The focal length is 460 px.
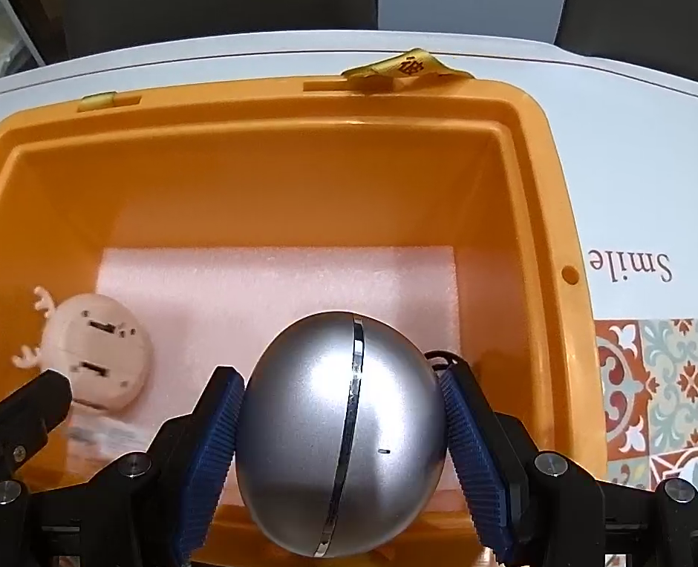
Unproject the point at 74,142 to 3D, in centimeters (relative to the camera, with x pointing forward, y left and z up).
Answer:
(20.2, 14.5, 7.3)

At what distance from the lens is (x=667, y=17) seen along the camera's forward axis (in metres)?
0.36

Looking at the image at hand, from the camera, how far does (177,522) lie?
0.222 ft

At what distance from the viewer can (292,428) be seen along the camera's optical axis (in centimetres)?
9.8

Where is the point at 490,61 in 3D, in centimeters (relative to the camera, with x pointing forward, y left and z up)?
(39.5, -13.9, 21.5)

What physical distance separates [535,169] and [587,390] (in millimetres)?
88

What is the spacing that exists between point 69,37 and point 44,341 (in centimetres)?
43.5

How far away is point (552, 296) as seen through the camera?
0.15 metres

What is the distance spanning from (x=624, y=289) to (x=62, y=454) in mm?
412

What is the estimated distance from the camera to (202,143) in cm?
20.7

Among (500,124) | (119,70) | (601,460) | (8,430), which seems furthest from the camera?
(119,70)

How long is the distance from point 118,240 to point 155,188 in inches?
3.27

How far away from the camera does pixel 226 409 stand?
4.05 inches

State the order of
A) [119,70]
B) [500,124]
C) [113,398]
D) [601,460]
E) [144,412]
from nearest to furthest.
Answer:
[601,460] < [500,124] < [113,398] < [144,412] < [119,70]

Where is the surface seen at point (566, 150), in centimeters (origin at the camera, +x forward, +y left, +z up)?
(35.0, -18.7, 11.2)

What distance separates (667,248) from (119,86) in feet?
1.77

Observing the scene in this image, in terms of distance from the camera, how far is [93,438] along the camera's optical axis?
0.841ft

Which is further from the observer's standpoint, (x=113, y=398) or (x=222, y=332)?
(x=222, y=332)

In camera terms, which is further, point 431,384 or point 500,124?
point 500,124

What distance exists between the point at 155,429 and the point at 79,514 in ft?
0.71

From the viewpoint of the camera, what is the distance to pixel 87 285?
0.29 meters

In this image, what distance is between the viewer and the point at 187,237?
29.3 centimetres

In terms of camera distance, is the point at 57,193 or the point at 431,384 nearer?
the point at 431,384
